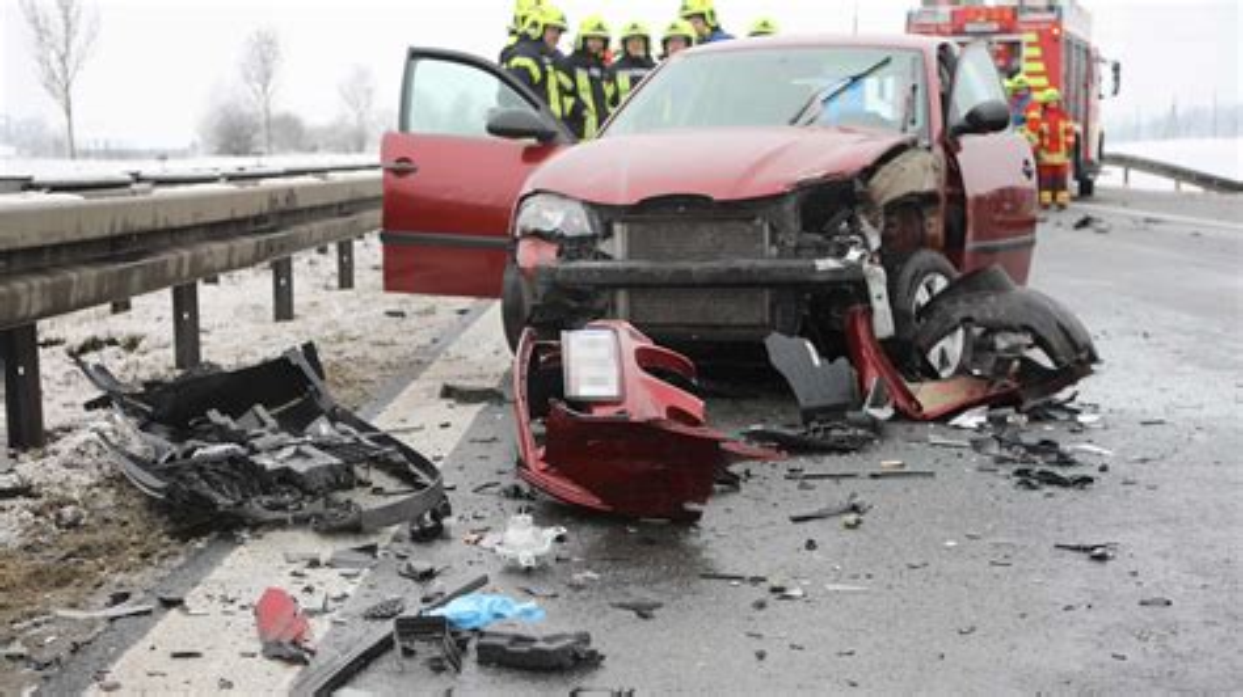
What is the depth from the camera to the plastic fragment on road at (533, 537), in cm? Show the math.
Edges: (533, 516), (506, 563)
Actual size across the view ≈ 14.9 cm
Size in pixels = √((533 - 506)² + (563 - 516)²) = 54 px
Focal length ≈ 1500 px
Depth = focal length × actual size / size in pixels = 1500 × 14.9 / 54 = 413.9 cm
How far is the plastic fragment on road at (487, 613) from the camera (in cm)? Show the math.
Edges: (431, 614), (532, 600)
Actual size across the view ≈ 24.5 cm
Size in pixels = √((532 - 431)² + (614 - 600)²) = 102 px
Depth = focal length × actual size / size in pixels = 1500 × 24.5 / 102 = 360.3 cm
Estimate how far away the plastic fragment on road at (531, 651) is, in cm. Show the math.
Edges: (475, 651), (598, 651)
Actual size across the view ≈ 27.0 cm
Size in pixels = 598 - 475 = 123 px
Depth = focal length × actual size / size in pixels = 1500 × 27.0 / 123 = 329.3 cm
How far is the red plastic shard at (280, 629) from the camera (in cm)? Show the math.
Edges: (284, 588), (284, 661)
Actual size across the view ≈ 16.7 cm
Size in pixels = 661 - 588 = 73 px
Depth = focal length × actual size / size in pixels = 1500 × 16.7 / 73 = 343.2 cm
